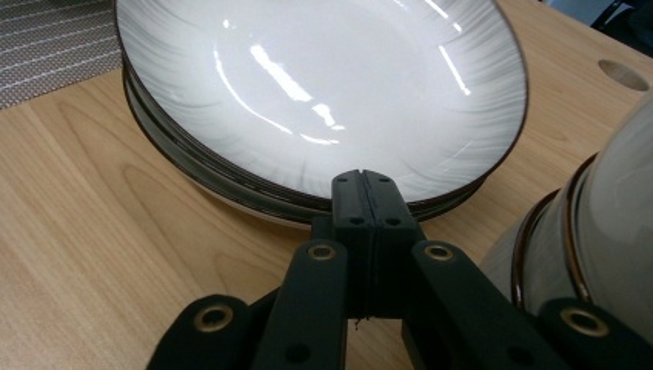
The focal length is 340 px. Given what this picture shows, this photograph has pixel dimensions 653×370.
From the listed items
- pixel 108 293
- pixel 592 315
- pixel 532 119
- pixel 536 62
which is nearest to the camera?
pixel 592 315

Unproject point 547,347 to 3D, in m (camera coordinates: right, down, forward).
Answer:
(0.032, 0.023, 0.047)

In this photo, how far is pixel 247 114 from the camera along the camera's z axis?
0.163 metres

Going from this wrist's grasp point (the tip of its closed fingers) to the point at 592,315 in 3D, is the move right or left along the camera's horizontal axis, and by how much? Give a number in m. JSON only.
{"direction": "right", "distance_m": 0.034}

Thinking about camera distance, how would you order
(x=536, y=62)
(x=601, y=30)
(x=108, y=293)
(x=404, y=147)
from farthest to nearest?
(x=601, y=30)
(x=536, y=62)
(x=404, y=147)
(x=108, y=293)

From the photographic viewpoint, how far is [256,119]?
16.3 centimetres

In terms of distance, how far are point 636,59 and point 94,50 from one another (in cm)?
49.2

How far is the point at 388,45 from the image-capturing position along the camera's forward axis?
0.656 feet

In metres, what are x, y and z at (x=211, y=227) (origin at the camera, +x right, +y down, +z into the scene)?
(-0.047, 0.018, 0.137)

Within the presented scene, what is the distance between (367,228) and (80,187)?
123 mm

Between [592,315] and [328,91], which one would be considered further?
[328,91]

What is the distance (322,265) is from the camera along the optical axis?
0.067 m

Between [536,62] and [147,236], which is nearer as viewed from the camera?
[147,236]

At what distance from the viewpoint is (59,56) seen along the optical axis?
0.570ft

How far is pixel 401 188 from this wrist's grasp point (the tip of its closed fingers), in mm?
40

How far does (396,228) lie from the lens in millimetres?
78

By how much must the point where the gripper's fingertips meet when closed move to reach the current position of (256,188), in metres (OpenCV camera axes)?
(-0.029, -0.005, -0.013)

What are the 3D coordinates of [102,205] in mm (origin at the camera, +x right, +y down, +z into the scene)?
(-89, 8, 132)

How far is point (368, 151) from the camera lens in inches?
6.56

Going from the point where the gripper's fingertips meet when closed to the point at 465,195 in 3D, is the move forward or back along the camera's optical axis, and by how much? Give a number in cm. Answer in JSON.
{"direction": "forward", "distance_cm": 2.1}

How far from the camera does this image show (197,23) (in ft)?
0.546

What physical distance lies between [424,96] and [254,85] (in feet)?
0.302

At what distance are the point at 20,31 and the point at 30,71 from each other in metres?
0.035

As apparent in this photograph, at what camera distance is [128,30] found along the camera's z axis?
0.121m

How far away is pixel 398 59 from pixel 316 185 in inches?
4.13

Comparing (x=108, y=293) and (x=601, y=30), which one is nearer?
(x=108, y=293)

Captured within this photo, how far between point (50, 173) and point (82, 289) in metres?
0.054
